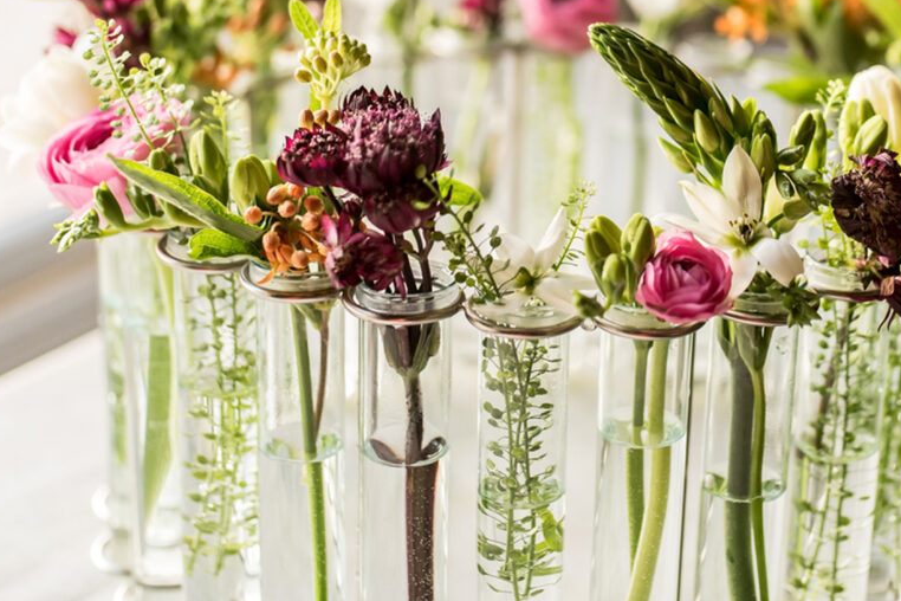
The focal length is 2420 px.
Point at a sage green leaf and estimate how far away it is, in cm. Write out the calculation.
Location: (188, 199)
Edges: (111, 159), (259, 238)
Size in the image = sqrt((259 - 111)**2 + (238 - 159)**2) = 168 px
Physical size ~ 5.2 cm
Distance from the camera = focal length * physical size / size in the image = 2420 * 5.2 / 168 = 74.9 cm
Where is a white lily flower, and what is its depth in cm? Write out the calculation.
Location: (738, 224)
Edges: (697, 179), (786, 285)
Size in the image = sqrt((786 - 697)**2 + (285 - 179)**2) = 138 px
Physical size ~ 4.3 cm
Distance from the camera = focal length * physical size / size in the image = 2420 * 4.3 / 138 = 75.4 cm
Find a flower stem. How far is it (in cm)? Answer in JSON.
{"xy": [641, 553], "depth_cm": 76.2}
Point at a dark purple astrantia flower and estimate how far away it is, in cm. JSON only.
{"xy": [893, 228], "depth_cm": 73.0}
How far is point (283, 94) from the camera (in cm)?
98.7
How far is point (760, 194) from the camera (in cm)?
74.4
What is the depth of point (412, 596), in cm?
76.8
